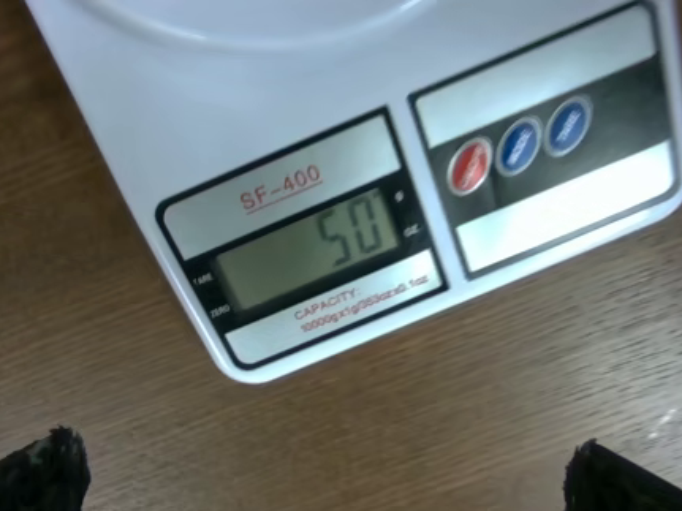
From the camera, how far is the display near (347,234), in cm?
14.5cm.
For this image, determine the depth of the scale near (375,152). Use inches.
5.4in.
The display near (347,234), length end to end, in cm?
5.0cm.
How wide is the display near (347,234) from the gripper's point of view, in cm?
1.8cm.
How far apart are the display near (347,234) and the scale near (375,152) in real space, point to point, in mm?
24mm.
